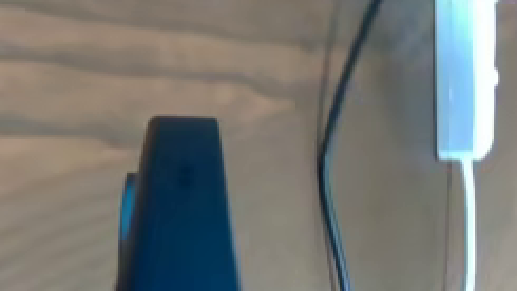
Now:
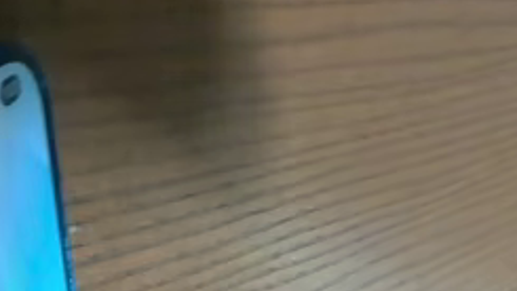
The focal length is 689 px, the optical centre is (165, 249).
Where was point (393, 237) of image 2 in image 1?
out of view
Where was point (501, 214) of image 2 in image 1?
out of view
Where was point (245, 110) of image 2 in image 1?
out of view
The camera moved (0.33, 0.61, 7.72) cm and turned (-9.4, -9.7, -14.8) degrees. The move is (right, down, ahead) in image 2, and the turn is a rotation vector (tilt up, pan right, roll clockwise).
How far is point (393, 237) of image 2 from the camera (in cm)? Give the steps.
Match in image 1: out of view, so can't triangulate
Estimated depth ≈ 17.2 cm
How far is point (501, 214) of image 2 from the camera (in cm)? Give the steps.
Match in image 1: out of view, so can't triangulate
Estimated depth ≈ 21.1 cm
